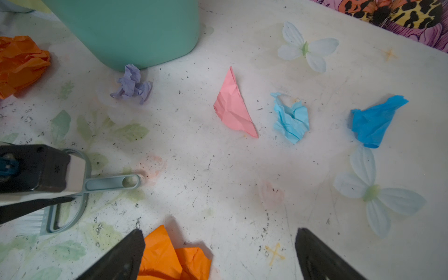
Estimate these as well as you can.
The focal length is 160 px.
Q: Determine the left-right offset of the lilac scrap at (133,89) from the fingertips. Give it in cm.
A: Left 13.0 centimetres.
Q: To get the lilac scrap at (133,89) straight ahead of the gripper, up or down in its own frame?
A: Up.
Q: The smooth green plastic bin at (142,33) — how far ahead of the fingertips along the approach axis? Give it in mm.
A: Roughly 200 millimetres.
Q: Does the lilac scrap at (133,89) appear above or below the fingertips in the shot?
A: Above.
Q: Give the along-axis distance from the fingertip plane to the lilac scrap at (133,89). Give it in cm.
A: Roughly 19.4 centimetres.
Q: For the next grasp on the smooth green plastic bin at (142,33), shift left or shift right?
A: Left.
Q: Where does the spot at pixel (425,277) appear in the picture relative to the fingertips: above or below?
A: Below.
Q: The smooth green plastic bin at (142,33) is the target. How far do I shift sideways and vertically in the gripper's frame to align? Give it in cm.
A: Left 10.3 centimetres, then up 12.2 centimetres.
